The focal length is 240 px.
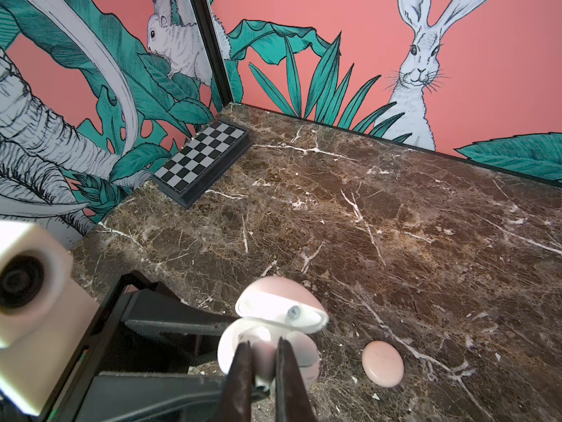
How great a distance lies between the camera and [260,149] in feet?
2.023

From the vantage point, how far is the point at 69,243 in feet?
1.756

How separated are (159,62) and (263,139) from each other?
0.320 m

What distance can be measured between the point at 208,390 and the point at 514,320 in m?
0.432

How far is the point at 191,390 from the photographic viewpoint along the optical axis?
9.8 cm

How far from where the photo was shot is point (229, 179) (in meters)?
0.569

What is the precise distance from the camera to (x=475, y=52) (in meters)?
0.436

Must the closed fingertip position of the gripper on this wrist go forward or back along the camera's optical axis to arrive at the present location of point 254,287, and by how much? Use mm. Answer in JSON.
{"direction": "forward", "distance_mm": 21}

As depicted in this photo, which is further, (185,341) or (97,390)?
(185,341)

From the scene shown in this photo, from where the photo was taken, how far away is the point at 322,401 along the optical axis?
309 mm

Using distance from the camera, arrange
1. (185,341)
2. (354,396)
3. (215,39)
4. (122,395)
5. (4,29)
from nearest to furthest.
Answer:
1. (122,395)
2. (185,341)
3. (354,396)
4. (4,29)
5. (215,39)

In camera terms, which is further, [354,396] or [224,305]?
[224,305]

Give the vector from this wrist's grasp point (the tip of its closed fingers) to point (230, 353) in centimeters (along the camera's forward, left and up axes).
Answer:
(1.0, 1.4, -0.7)

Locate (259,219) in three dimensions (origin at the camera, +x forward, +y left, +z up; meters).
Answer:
(0.489, 0.048, -0.019)

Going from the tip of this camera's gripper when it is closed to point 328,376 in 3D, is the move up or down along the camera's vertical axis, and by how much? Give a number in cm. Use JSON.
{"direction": "down", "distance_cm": 15.9}

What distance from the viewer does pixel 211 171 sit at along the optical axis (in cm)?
55.1

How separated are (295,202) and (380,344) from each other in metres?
0.276

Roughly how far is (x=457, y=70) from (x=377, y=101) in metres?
0.143

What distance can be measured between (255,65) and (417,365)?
2.357 feet

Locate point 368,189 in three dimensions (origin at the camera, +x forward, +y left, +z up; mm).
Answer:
(504, -176, 40)

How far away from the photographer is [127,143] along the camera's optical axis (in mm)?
578

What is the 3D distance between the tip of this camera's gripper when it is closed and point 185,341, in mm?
75

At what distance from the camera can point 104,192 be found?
568 mm

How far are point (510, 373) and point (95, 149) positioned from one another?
0.817 meters

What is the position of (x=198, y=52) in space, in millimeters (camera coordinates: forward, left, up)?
(676, 242, 427)

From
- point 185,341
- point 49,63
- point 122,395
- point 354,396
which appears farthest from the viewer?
point 49,63

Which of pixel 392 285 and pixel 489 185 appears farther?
pixel 489 185
